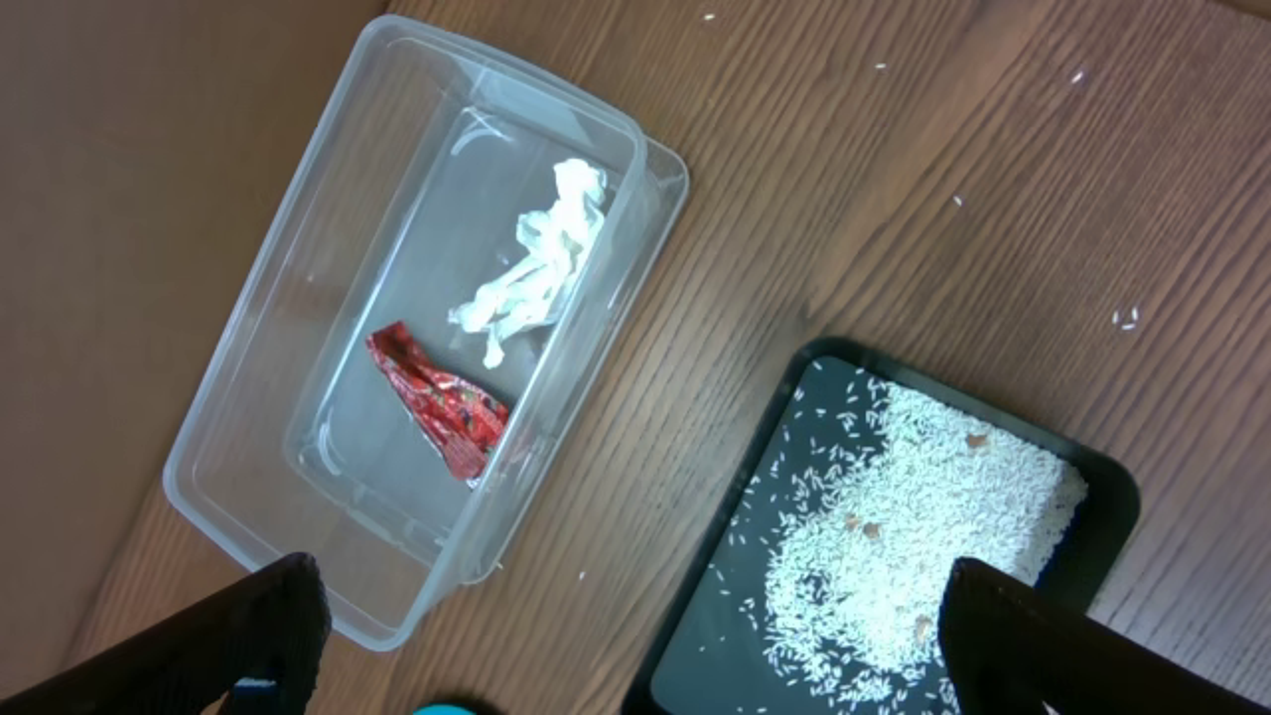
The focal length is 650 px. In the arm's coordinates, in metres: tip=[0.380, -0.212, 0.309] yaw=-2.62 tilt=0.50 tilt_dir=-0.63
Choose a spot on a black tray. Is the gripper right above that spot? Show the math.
Black tray: pixel (1105, 517)
Going straight down, the gripper lands at: (742, 422)
Error right in the image ≈ 0.194 m
Error up in the image ≈ -0.044 m
Image right, in the arm's axes = (cos(yaw), sin(yaw)) = (cos(-2.62), sin(-2.62)) = (-0.867, -0.498)
Image up, in the arm's axes = (-sin(yaw), cos(yaw)) = (0.498, -0.867)
Move = error right * image right + error up * image up = 0.194 * (-0.867, -0.498) + (-0.044) * (0.498, -0.867) = (-0.190, -0.058) m
Goal = tip + move = (0.380, -0.212) + (-0.190, -0.058) = (0.190, -0.270) m
Length of the move = sqrt((-0.190)^2 + (-0.058)^2) = 0.199 m
Lined up (within 0.02 m)? 0.199 >= 0.02, so no
